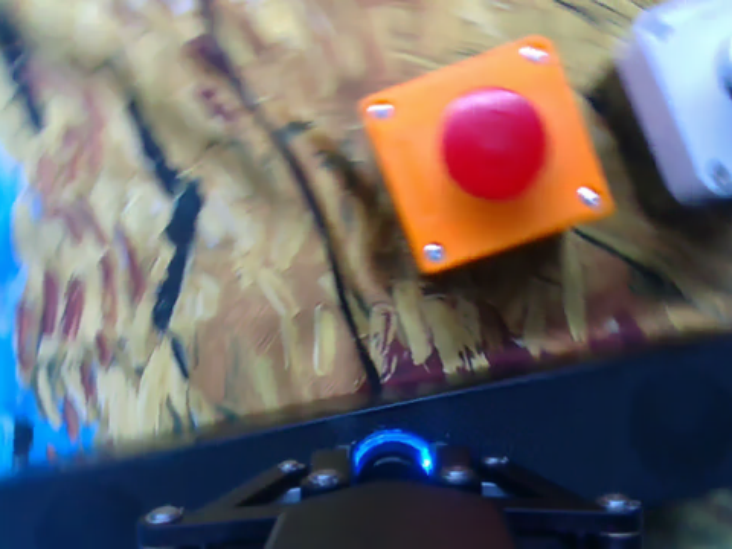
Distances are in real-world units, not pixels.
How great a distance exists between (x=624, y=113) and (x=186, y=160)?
0.668 ft

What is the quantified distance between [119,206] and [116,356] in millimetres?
68

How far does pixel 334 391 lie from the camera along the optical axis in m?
0.32

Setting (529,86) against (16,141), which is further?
(16,141)

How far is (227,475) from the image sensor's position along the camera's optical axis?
261 mm

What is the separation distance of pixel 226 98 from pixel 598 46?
175 millimetres

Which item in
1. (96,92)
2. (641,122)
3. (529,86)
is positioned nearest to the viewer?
(529,86)

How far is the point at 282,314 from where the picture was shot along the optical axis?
12.49 inches

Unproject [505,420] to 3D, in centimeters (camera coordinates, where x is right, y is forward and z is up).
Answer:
(5.3, 26.0, -5.5)

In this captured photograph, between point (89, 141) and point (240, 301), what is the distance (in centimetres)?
10.1

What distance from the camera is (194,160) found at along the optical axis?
321mm

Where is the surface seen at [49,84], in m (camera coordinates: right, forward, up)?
(-0.144, 0.324, 0.087)

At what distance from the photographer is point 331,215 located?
31.6 centimetres

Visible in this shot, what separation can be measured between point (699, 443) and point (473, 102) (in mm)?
154

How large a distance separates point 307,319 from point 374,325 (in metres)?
0.03

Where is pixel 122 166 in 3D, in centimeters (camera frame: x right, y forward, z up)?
(-11.1, 32.3, 4.9)

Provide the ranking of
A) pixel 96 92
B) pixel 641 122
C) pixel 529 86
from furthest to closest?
1. pixel 96 92
2. pixel 641 122
3. pixel 529 86

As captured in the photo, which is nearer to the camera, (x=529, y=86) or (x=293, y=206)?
(x=529, y=86)

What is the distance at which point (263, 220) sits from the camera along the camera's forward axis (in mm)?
319

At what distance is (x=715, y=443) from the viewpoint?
0.844 ft

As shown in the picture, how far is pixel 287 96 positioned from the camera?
32.1cm

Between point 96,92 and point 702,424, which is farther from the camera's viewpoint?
point 96,92

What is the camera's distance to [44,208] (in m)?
0.32
